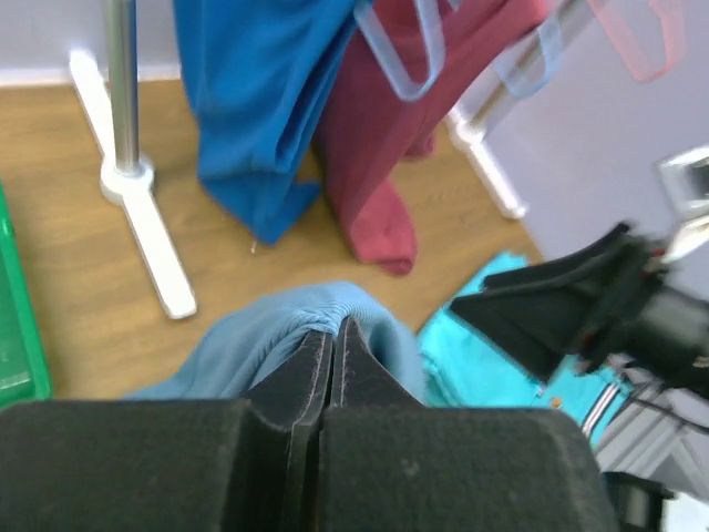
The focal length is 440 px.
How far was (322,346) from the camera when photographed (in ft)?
0.368

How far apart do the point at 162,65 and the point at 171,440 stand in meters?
0.709

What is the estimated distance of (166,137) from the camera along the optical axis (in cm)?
58.0

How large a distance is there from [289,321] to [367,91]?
0.368 metres

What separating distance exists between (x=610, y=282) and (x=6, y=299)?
52.7cm

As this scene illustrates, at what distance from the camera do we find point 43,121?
0.524 metres

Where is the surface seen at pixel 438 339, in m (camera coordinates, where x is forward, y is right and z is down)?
(0.570, 0.106, 0.090)

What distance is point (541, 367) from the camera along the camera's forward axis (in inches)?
10.51

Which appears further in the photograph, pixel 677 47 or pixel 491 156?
pixel 491 156

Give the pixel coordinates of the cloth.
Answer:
(249, 338)

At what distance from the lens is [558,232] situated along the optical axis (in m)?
0.770

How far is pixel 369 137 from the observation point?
0.453m

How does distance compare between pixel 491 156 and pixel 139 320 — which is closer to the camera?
pixel 139 320

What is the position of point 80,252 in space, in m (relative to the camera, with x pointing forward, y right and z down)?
(0.477, -0.307, -0.021)

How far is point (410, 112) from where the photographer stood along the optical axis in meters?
0.384

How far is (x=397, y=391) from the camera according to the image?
0.083m

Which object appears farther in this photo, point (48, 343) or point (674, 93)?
point (674, 93)

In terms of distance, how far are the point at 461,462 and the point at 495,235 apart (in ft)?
2.465
